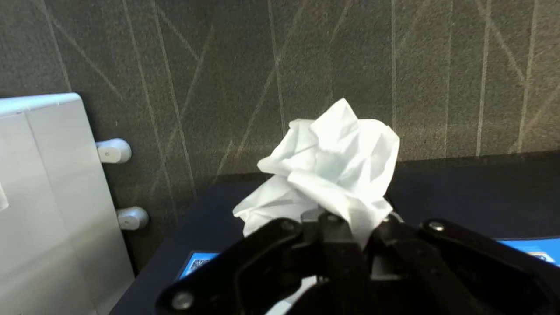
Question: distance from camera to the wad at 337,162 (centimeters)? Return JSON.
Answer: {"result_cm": 14.8}

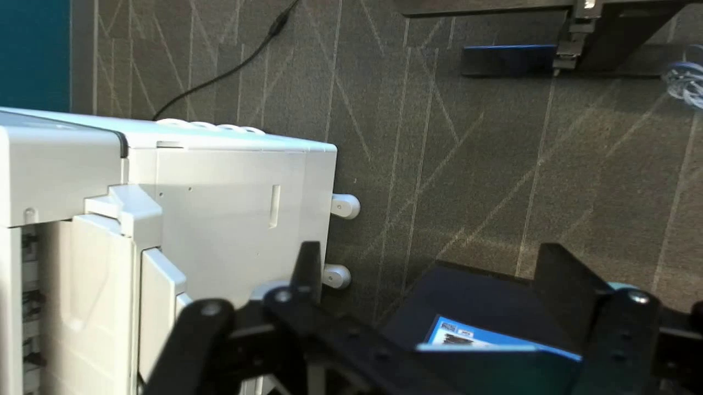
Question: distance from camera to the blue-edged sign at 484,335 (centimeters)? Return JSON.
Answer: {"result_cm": 70.2}

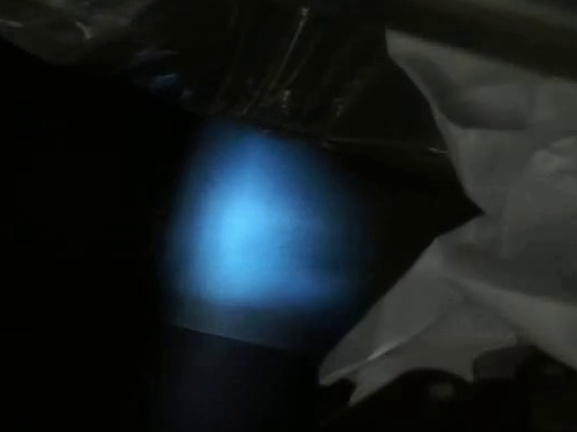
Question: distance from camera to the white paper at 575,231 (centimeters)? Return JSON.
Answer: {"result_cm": 12.9}

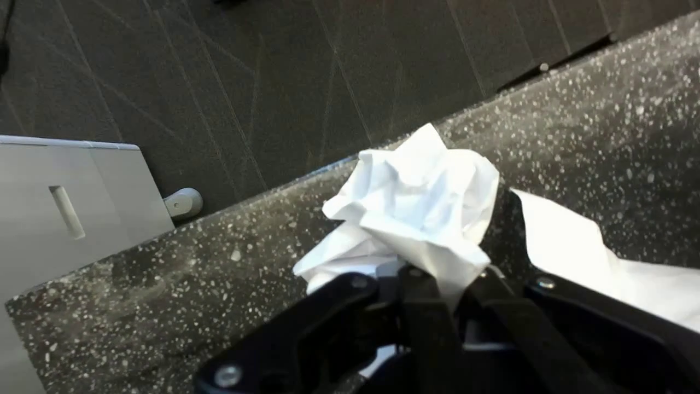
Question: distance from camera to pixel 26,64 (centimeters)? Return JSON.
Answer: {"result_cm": 108.4}

